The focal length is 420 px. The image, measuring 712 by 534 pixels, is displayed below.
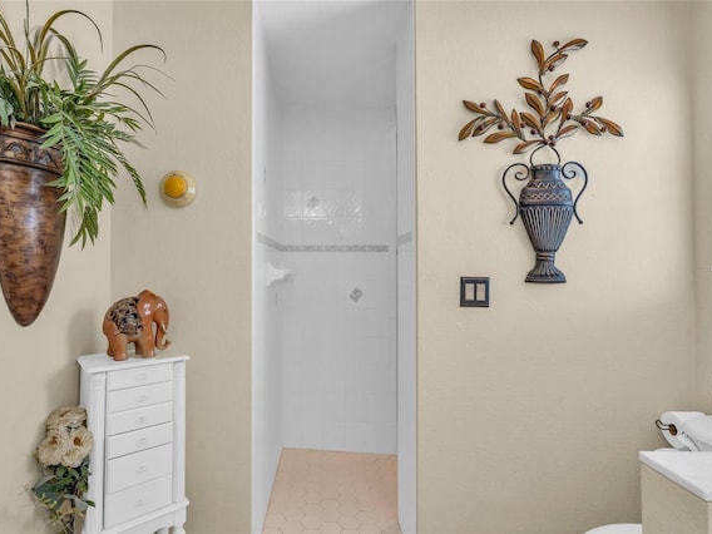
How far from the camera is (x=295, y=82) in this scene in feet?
8.56

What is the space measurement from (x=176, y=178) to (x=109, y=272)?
1.66ft

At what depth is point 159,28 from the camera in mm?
1752

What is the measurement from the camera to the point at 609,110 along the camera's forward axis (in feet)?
5.80

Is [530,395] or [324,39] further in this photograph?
[324,39]

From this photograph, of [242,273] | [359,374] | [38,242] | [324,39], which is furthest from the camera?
[359,374]

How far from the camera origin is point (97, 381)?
1422 millimetres

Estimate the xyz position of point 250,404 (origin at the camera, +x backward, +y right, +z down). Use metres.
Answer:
(-1.73, -0.44, 0.57)

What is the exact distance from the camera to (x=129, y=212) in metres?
1.74

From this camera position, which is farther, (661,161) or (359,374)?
(359,374)

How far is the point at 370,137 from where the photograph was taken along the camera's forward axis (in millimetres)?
3013

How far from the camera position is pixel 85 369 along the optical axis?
4.66 feet

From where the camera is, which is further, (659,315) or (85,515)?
(659,315)

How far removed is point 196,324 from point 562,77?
5.99ft

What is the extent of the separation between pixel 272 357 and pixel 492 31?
1.98m

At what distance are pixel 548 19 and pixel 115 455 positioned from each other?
2.39 meters

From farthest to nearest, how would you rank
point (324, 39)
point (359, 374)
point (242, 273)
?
1. point (359, 374)
2. point (324, 39)
3. point (242, 273)

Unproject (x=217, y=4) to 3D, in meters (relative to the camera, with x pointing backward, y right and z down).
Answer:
(-1.76, -0.59, -1.11)

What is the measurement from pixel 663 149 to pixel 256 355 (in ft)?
6.34

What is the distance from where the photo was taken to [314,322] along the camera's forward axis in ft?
9.83

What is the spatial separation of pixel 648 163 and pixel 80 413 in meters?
2.40

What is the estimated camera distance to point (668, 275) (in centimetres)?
176

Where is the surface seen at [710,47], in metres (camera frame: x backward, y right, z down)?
(-1.68, 1.39, -0.86)
